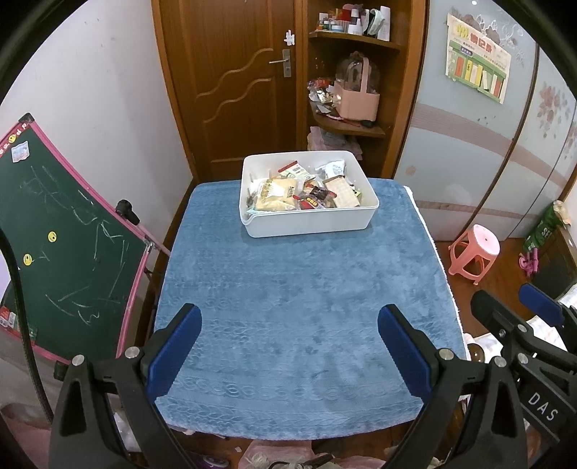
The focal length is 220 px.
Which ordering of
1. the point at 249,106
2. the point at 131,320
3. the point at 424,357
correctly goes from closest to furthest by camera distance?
1. the point at 424,357
2. the point at 131,320
3. the point at 249,106

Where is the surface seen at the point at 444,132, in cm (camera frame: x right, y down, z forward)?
(68.6, -48.9, 69.1)

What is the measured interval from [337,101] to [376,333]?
0.976 metres

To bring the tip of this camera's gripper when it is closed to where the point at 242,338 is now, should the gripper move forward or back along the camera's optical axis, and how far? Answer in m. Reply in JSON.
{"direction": "forward", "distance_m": 0.249}

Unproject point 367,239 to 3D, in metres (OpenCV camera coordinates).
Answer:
(0.194, -0.013, 0.507)

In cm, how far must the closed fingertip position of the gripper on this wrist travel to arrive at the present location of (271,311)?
29.7

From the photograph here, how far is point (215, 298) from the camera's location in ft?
1.403

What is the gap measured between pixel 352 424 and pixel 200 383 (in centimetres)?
27.8

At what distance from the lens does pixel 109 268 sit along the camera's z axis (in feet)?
1.671

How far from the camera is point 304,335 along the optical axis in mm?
381

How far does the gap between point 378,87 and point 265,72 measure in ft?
2.316

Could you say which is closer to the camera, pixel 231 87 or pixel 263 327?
pixel 263 327

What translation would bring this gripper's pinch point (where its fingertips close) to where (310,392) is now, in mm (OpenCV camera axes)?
(41, 216, 187)

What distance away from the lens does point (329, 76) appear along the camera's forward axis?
102.4cm

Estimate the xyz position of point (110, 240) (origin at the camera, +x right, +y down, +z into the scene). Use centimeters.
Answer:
(-54.1, -1.5, 52.9)

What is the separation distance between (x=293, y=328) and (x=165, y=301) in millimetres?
280

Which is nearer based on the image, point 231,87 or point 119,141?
point 119,141

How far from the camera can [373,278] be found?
444mm

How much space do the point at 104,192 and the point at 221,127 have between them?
928mm

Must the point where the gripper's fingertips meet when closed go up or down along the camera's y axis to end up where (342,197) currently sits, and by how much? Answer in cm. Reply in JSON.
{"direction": "up", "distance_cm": 15.1}

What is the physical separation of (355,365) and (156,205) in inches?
52.10

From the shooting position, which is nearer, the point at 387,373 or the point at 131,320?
the point at 387,373

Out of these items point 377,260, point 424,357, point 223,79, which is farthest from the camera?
point 223,79

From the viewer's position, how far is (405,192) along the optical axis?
2.002 feet

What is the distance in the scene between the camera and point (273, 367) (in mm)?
347

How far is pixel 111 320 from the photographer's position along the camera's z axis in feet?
1.565

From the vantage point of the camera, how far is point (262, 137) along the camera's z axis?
1422mm
